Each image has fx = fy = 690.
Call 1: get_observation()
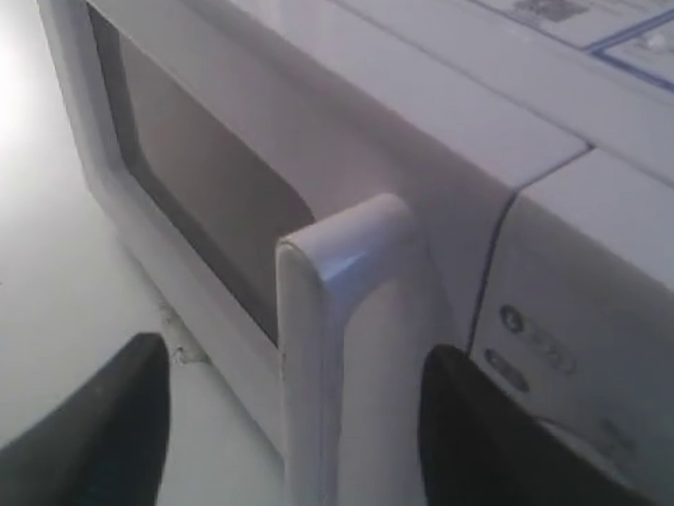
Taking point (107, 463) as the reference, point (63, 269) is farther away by 354mm.
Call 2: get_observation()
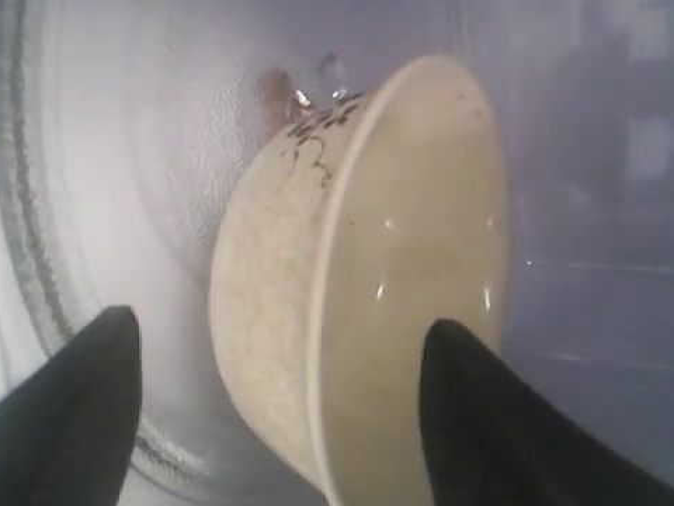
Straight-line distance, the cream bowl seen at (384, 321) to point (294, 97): 81mm.
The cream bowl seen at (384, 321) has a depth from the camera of 221mm.
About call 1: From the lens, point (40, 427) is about 81mm away.
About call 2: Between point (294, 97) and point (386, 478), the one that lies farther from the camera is point (294, 97).
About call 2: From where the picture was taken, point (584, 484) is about 81mm away.
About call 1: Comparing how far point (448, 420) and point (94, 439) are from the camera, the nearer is point (94, 439).
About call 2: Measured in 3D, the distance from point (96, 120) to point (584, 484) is 131mm.
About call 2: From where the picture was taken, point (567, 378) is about 333mm away.
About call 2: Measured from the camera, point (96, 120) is 163mm away.
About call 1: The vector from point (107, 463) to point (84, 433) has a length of 4mm.
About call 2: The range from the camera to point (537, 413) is 96mm.
